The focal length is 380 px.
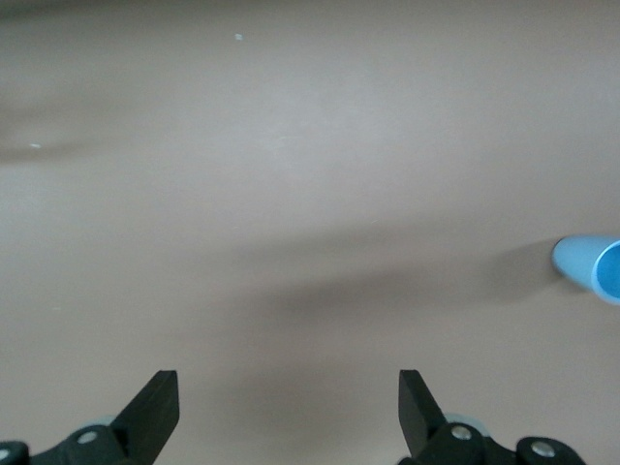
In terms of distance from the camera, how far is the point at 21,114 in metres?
0.528

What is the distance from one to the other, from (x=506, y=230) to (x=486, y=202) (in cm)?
5.1

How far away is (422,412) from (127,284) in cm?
55.6

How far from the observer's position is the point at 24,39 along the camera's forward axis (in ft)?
1.663

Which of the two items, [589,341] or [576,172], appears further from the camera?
[589,341]

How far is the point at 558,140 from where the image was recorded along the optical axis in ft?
1.702

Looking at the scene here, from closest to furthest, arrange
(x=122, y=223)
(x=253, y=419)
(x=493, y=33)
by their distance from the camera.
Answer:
(x=493, y=33) < (x=122, y=223) < (x=253, y=419)

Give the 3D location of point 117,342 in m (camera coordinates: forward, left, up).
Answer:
(0.586, 0.307, -0.166)

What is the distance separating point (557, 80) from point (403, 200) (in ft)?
0.845

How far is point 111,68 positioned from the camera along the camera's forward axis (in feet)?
1.684

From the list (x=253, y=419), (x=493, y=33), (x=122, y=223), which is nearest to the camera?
(x=493, y=33)

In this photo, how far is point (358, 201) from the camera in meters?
0.547

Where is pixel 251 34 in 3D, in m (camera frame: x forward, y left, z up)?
(0.501, 0.083, 0.272)

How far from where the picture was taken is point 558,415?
1.938ft

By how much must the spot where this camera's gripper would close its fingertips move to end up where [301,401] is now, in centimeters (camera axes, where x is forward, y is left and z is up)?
(42.8, 0.8, -19.9)

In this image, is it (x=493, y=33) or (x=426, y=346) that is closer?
(x=493, y=33)

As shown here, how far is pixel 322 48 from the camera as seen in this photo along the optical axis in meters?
0.502

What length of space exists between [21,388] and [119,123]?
460 millimetres

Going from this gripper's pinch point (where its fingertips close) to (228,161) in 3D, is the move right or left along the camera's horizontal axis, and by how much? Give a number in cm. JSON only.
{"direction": "left", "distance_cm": 11.2}

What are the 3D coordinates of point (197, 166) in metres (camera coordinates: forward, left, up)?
(0.541, 0.167, 0.102)

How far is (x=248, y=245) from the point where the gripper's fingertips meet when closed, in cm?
40.6

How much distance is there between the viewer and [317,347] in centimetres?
58.1

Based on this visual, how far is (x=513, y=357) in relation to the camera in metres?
0.577

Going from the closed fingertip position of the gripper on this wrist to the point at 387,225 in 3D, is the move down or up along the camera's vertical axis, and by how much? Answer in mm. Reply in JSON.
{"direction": "up", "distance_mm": 79}

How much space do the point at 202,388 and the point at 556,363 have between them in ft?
1.820

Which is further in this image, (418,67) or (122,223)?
(122,223)

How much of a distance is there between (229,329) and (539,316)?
474 millimetres
